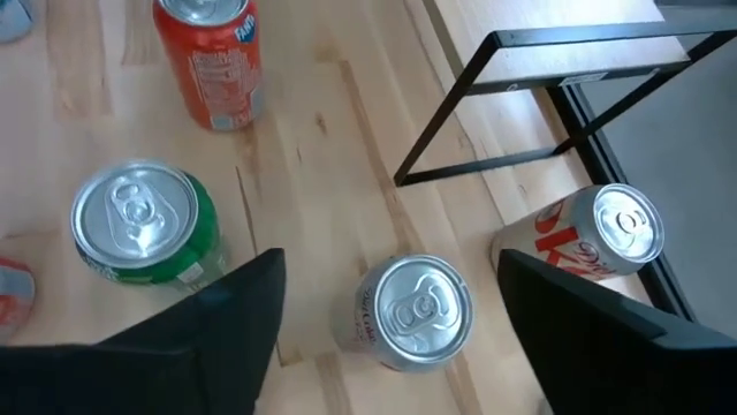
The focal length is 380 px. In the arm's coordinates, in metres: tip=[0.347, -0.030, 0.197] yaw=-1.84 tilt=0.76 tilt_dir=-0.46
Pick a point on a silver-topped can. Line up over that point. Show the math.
Silver-topped can: at (409, 311)
Where the gripper would land: (354, 308)
Offset right in the image ≈ 0.026 m
Offset up in the image ≈ -0.003 m
Image right, in the arm's axes = (cos(yaw), sin(yaw)) = (cos(-1.84), sin(-1.84)) = (-0.266, -0.964)
Image up, in the arm's axes = (-sin(yaw), cos(yaw)) = (0.964, -0.266)
Move = offset right × image right + offset up × image up = 0.026 × (-0.266, -0.964) + (-0.003) × (0.964, -0.266) = (-0.010, -0.024) m
Goal = tip + move = (0.347, -0.030) + (-0.010, -0.024) = (0.337, -0.054) m
Length of the move = √((-0.010)² + (-0.024)²) = 0.026 m
Lined up before moving (within 0.02 m)? 0.026 ≥ 0.02, so no
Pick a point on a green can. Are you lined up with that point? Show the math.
Green can: at (144, 225)
Where the gripper would land: (354, 308)
Offset right in the image ≈ -0.102 m
Offset up in the image ≈ 0.032 m
Image right, in the arm's axes = (cos(yaw), sin(yaw)) = (cos(-1.84), sin(-1.84)) = (-0.266, -0.964)
Image up, in the arm's axes = (-sin(yaw), cos(yaw)) = (0.964, -0.266)
Move = offset right × image right + offset up × image up = -0.102 × (-0.266, -0.964) + 0.032 × (0.964, -0.266) = (0.058, 0.090) m
Goal = tip + move = (0.347, -0.030) + (0.058, 0.090) = (0.405, 0.060) m
Length of the move = √(0.058² + 0.090²) = 0.107 m
Lined up (within 0.02 m)? 0.107 ≥ 0.02, so no
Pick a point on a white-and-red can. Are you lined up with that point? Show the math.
White-and-red can: at (605, 235)
Where the gripper would land: (354, 308)
Offset right in the image ≈ 0.159 m
Offset up in the image ≈ 0.047 m
Image right, in the arm's axes = (cos(yaw), sin(yaw)) = (cos(-1.84), sin(-1.84)) = (-0.266, -0.964)
Image up, in the arm's axes = (-sin(yaw), cos(yaw)) = (0.964, -0.266)
Move = offset right × image right + offset up × image up = 0.159 × (-0.266, -0.964) + 0.047 × (0.964, -0.266) = (0.003, -0.166) m
Goal = tip + move = (0.347, -0.030) + (0.003, -0.166) = (0.350, -0.196) m
Length of the move = √(0.003² + (-0.166)²) = 0.166 m
Lined up (within 0.02 m)? 0.166 ≥ 0.02, so no
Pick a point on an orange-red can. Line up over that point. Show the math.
Orange-red can: at (213, 58)
Where the gripper would land: (354, 308)
Offset right in the image ≈ -0.094 m
Offset up in the image ≈ 0.153 m
Image right, in the arm's axes = (cos(yaw), sin(yaw)) = (cos(-1.84), sin(-1.84)) = (-0.266, -0.964)
Image up, in the arm's axes = (-sin(yaw), cos(yaw)) = (0.964, -0.266)
Move = offset right × image right + offset up × image up = -0.094 × (-0.266, -0.964) + 0.153 × (0.964, -0.266) = (0.172, 0.050) m
Goal = tip + move = (0.347, -0.030) + (0.172, 0.050) = (0.519, 0.020) m
Length of the move = √(0.172² + 0.050²) = 0.179 m
Lined up before moving (within 0.02 m)? 0.179 ≥ 0.02, so no
